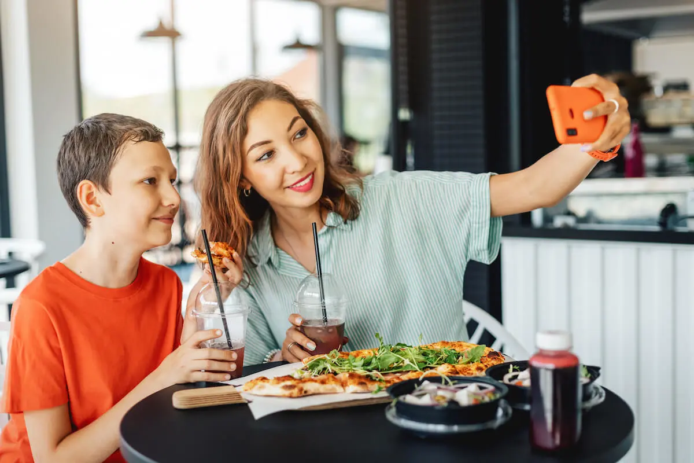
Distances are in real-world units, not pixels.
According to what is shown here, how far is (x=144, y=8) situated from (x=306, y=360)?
255 inches

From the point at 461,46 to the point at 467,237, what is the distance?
1.56 meters

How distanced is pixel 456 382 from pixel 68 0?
4.90m

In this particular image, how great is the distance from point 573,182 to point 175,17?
654 centimetres

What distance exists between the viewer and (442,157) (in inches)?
129

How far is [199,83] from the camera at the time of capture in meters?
7.69

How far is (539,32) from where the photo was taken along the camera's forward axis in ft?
10.3

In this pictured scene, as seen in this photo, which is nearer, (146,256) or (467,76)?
(467,76)

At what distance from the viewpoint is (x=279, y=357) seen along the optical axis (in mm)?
1713

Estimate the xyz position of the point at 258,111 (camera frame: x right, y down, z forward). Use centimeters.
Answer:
(-21, -28, 176)

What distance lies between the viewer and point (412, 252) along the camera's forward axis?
6.18 feet

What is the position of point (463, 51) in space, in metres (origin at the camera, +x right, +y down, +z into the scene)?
(0.50, -0.77, 3.20)

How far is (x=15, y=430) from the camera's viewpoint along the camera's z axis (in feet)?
4.67

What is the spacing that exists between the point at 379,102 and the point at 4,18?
5.42 m

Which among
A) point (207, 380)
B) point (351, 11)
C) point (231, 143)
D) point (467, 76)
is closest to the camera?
point (207, 380)

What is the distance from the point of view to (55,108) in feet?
16.7

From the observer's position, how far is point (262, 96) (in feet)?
5.86

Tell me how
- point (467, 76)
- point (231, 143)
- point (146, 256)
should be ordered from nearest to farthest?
point (231, 143) → point (467, 76) → point (146, 256)

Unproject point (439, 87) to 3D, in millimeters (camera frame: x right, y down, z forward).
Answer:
(404, -629, 3270)

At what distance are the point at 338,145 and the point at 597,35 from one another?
589 cm

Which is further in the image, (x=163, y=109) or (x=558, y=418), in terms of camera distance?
(x=163, y=109)

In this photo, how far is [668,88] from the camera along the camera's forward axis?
6215 mm

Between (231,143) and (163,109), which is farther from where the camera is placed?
(163,109)
